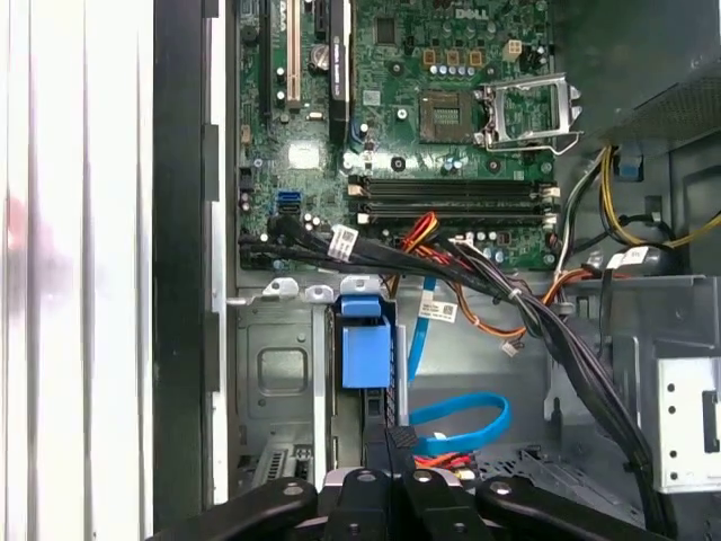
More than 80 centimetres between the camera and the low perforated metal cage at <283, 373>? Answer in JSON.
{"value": false}
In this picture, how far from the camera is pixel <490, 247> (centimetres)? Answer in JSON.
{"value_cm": 34.1}
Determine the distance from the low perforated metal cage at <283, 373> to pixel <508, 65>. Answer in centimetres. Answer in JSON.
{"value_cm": 29.7}
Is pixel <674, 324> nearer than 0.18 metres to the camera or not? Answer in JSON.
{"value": false}
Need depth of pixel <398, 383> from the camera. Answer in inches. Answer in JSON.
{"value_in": 8.1}
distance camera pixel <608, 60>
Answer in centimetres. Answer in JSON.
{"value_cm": 29.6}
